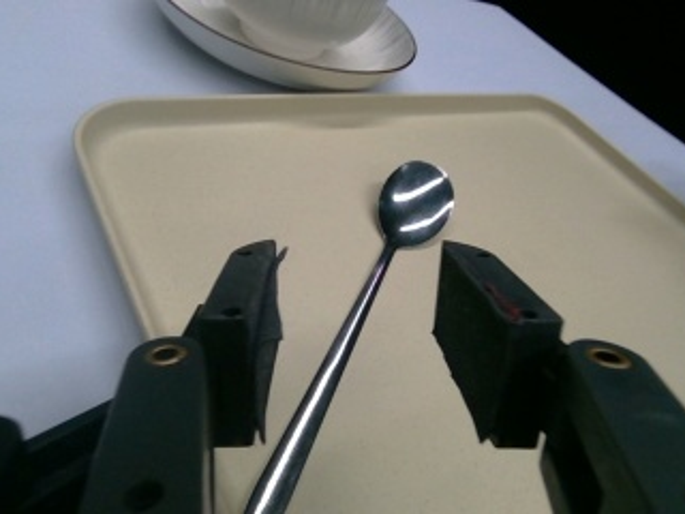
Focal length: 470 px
| the spoon at (347, 320) depth from viewpoint | 18 centimeters |
| camera range to the surface at (114, 369) | 14 centimeters |
| viewer distance to the surface at (33, 202) | 17 centimeters |
| straight-line distance the spoon at (347, 320) to the surface at (33, 202) | 13 centimeters |
| range to the surface at (242, 405) | 8 centimeters |
| sensor-to-surface at (48, 210) distance | 17 centimeters |
